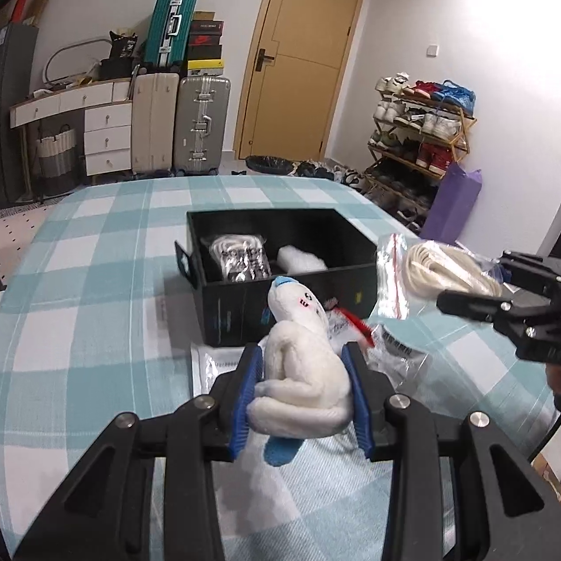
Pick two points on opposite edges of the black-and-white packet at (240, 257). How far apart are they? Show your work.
Actual span ≈ 5.0 cm
Edge pixels: (217, 264), (265, 251)
Span in the image = √((265 - 217)² + (264 - 251)²) = 50 px
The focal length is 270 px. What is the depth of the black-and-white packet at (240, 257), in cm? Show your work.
Distance from the camera = focal length · actual span / span in the image = 270 · 5.0 / 50 = 27.0 cm
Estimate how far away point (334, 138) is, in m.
2.48
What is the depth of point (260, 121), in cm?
209.7
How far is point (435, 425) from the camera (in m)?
0.07
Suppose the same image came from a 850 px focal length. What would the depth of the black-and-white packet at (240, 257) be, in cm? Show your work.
Distance from the camera = focal length · actual span / span in the image = 850 · 5.0 / 50 = 85.0 cm
